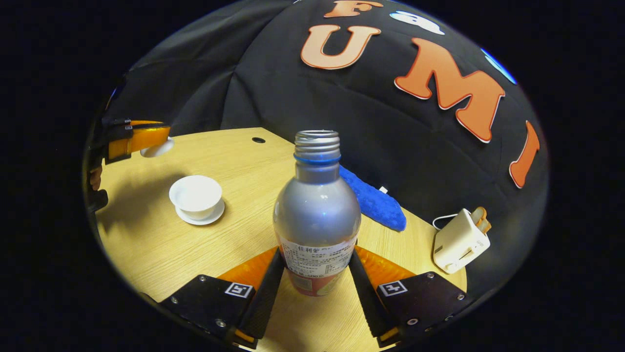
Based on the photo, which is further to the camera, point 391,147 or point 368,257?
point 391,147

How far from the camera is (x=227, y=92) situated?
594 mm

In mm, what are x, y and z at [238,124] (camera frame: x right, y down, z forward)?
(-398, -328, 707)

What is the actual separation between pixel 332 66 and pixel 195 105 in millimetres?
696

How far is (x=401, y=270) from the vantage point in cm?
8.5

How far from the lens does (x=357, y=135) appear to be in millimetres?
487

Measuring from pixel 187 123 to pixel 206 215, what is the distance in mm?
753

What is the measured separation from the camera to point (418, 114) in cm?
35.5

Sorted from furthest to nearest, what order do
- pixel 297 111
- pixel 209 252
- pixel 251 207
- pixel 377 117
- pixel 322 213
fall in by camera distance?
pixel 297 111 > pixel 377 117 > pixel 251 207 > pixel 209 252 > pixel 322 213

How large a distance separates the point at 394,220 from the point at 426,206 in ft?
0.66

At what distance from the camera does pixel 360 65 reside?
36.3 cm

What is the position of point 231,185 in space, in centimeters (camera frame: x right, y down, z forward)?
(-19.8, 1.4, 33.6)

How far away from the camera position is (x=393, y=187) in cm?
50.5

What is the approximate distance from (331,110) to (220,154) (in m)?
0.41

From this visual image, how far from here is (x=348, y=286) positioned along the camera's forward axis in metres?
0.20

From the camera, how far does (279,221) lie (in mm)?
91

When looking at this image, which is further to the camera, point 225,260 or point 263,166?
point 263,166
